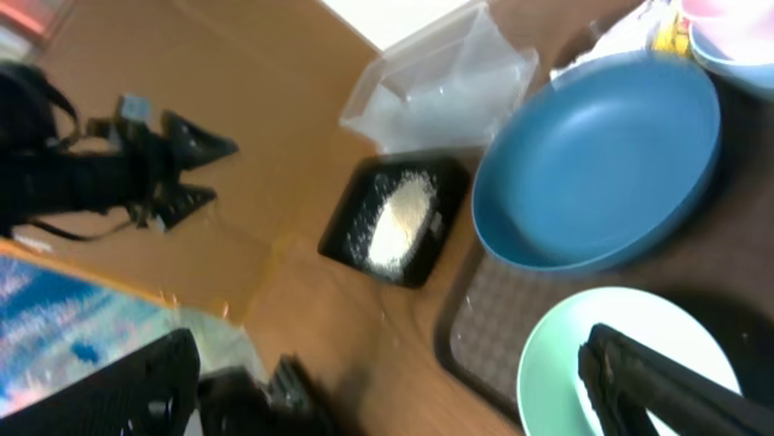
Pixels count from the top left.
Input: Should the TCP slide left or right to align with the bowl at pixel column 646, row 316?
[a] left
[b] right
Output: [b] right
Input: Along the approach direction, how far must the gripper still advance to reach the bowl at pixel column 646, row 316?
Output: 5 inches
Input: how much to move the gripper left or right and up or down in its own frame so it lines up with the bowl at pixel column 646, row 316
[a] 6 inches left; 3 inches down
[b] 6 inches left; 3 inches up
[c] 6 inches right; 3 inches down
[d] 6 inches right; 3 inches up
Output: [c] 6 inches right; 3 inches down
